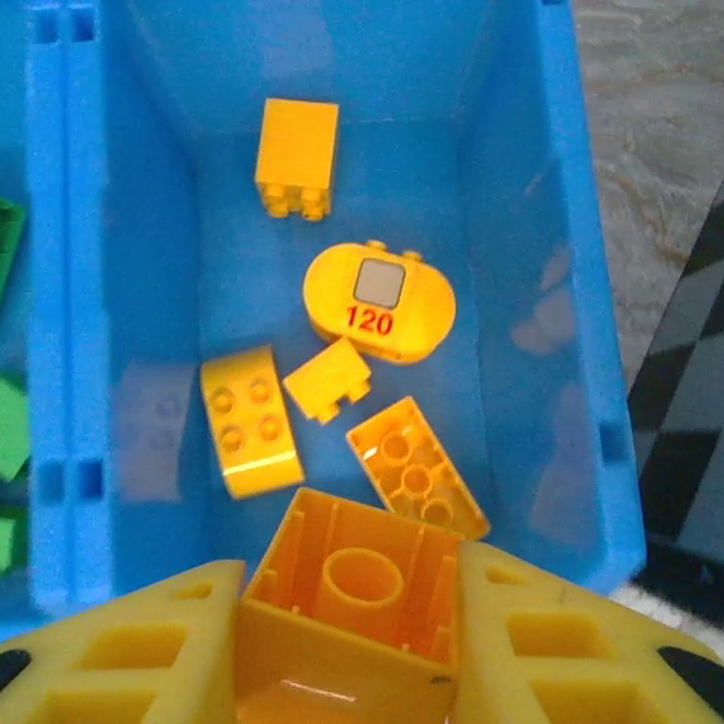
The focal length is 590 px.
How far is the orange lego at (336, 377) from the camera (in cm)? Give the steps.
Actual span ≈ 3.2 cm
Endpoints: (299, 405), (362, 359)
Apparent span = √((362 − 299)² + (405 − 359)²) = 78 px
Distance = focal length × actual span / apparent span = 590 × 3.2 / 78 = 24.2 cm
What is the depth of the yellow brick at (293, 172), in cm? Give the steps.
Actual span ≈ 4.7 cm
Endpoints: (290, 211), (300, 102)
Apparent span = √((300 − 290)² + (211 − 102)²) = 109 px
Distance = focal length × actual span / apparent span = 590 × 4.7 / 109 = 25.4 cm
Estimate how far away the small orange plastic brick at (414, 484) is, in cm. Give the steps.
Actual span ≈ 3.1 cm
Endpoints: (385, 502), (449, 463)
Apparent span = √((449 − 385)² + (502 − 463)²) = 75 px
Distance = focal length × actual span / apparent span = 590 × 3.1 / 75 = 24.4 cm
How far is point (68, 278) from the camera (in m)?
0.167
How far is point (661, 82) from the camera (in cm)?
29.3
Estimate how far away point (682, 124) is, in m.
0.287
